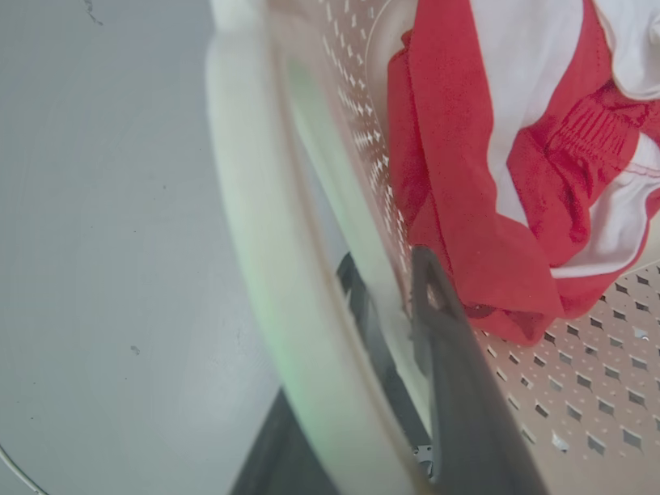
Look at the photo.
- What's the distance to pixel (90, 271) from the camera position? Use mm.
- The camera is 434 mm from pixel (90, 271).
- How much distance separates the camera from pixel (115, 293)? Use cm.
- About 43.5 cm from the camera.
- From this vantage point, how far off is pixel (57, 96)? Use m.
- I'd say 0.392 m.
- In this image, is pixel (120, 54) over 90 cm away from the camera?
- nope
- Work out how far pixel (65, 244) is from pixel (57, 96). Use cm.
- About 14.0 cm.
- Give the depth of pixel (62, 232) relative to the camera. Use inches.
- It's roughly 16.9 in from the lens.
